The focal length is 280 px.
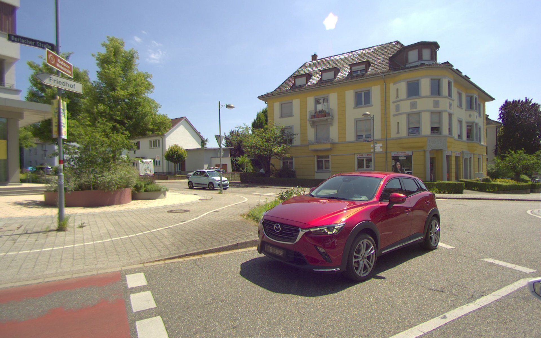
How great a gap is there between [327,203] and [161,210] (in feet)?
22.5

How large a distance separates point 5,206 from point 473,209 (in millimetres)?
16954

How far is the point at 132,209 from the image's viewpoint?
30.9 ft

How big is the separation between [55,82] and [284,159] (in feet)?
76.8

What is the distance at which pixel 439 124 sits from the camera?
26.2 meters

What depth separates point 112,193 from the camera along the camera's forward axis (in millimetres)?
10918

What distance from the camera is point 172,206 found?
34.4 ft

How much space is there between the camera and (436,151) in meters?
26.7

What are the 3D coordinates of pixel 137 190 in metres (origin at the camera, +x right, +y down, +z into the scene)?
(-6.26, 0.87, 12.91)

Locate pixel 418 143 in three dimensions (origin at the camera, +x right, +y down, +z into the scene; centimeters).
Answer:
(1390, -255, 2639)

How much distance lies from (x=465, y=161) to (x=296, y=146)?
785 inches

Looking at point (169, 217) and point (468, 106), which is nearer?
point (169, 217)

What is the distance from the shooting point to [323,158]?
32344 millimetres

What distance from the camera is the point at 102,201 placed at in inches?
418

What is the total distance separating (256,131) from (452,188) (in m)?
18.1

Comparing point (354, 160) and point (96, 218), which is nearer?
point (96, 218)

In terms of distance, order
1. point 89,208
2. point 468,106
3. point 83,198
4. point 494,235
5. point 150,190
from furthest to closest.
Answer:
point 468,106 > point 150,190 > point 83,198 > point 89,208 > point 494,235

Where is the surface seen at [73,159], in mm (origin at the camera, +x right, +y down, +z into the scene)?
(-8005, -428, 11163)

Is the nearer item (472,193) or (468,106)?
(472,193)

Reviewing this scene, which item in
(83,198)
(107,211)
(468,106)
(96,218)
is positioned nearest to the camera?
(96,218)

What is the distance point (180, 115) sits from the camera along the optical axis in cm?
4888

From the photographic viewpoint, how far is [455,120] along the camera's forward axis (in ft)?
101

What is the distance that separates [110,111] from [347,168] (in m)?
23.3
